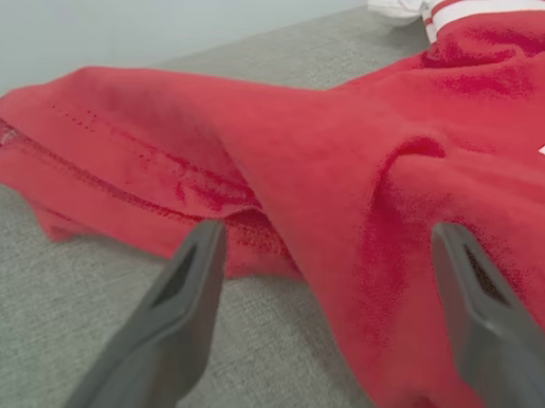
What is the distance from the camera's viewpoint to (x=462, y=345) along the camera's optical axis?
0.08 meters

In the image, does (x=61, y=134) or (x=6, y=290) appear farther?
(x=61, y=134)

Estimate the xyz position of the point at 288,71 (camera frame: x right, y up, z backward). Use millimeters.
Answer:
(7, 61, -234)

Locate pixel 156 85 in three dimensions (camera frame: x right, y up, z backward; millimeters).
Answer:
(-34, 34, -150)

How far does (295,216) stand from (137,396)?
59mm

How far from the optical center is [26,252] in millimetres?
151

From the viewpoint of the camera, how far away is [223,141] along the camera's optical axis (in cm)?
13.3

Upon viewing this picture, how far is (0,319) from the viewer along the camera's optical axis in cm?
13.4

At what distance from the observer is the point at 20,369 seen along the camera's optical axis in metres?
0.12

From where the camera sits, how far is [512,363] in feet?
0.23

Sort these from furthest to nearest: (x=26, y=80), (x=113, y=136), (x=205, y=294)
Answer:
(x=26, y=80)
(x=113, y=136)
(x=205, y=294)

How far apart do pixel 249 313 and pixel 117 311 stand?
33 millimetres

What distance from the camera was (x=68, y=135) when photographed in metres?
0.17

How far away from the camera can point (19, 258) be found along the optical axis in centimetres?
14.9

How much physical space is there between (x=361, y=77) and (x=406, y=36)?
54mm

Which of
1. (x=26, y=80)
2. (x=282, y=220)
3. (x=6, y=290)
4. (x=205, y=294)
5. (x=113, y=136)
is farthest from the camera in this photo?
(x=26, y=80)

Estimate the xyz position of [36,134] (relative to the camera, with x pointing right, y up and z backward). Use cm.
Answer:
(-7.6, 2.2, -16.8)

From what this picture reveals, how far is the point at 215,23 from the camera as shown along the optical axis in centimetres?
44.8

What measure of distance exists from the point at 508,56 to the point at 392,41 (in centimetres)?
6.2

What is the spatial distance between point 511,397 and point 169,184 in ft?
0.37

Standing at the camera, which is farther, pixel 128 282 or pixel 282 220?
pixel 128 282

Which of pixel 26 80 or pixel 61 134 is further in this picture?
pixel 26 80

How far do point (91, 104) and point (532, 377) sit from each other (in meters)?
0.15
